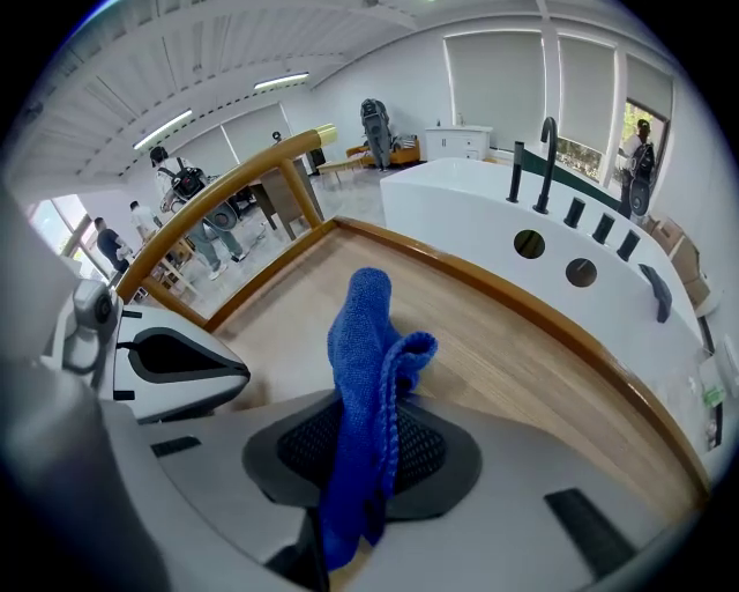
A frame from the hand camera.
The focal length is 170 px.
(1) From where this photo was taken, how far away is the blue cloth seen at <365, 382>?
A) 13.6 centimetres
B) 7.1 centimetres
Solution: B
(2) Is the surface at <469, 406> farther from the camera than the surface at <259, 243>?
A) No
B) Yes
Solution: A
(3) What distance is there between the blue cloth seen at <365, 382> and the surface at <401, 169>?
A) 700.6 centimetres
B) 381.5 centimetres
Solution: B
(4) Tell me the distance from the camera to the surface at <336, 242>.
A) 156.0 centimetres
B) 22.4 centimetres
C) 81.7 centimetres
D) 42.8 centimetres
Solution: B
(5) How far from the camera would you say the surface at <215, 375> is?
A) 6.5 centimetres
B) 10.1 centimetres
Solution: B
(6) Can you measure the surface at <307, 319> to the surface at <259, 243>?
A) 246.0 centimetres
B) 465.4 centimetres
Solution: A
